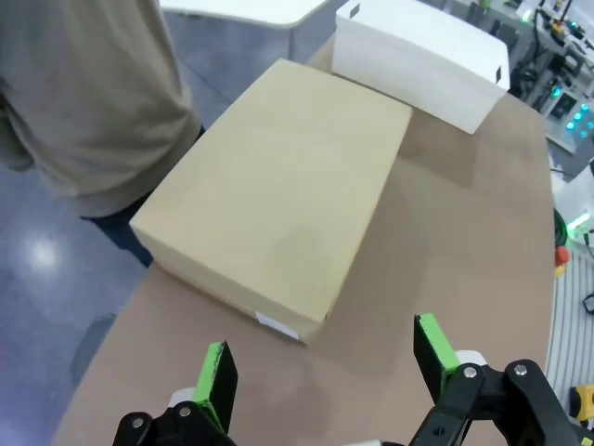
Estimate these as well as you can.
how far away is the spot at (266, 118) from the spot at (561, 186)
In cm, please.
roughly 79.9 centimetres
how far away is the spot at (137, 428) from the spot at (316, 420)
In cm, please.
roughly 32.1 centimetres
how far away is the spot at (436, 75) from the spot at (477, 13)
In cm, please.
roughly 211.7 centimetres
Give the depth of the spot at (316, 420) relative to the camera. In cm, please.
roughly 35.3 centimetres
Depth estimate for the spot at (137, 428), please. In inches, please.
roughly 3.1 inches
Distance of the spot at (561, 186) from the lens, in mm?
roughly 704 millimetres
